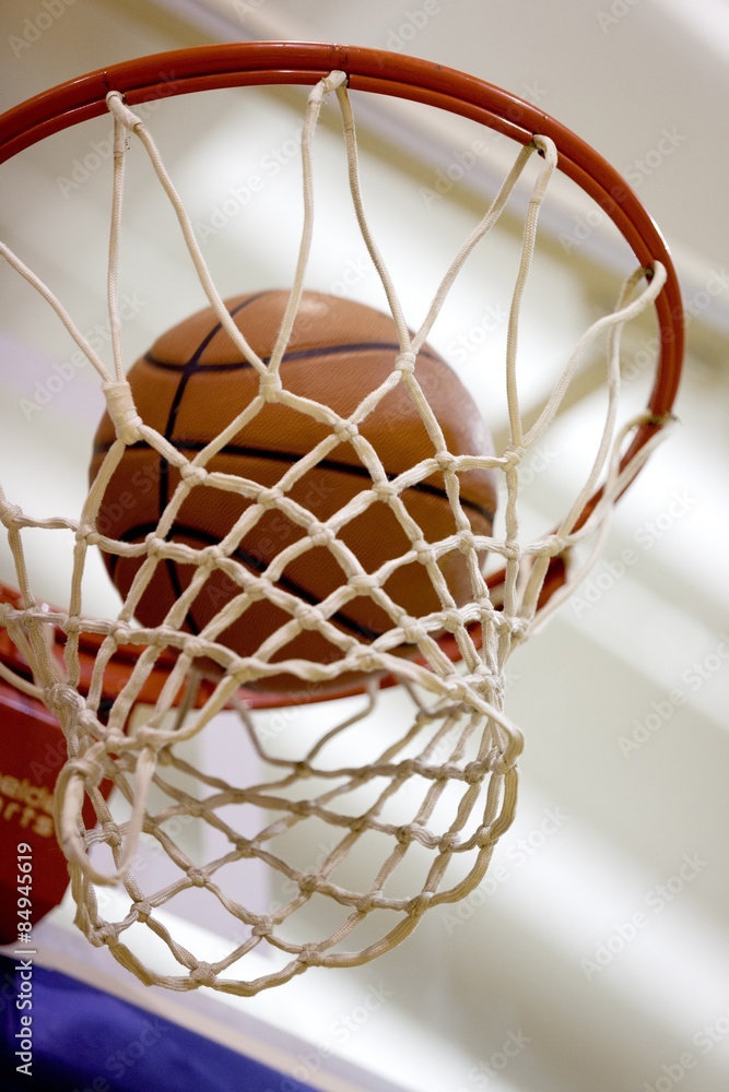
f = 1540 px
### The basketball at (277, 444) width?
0.238 m

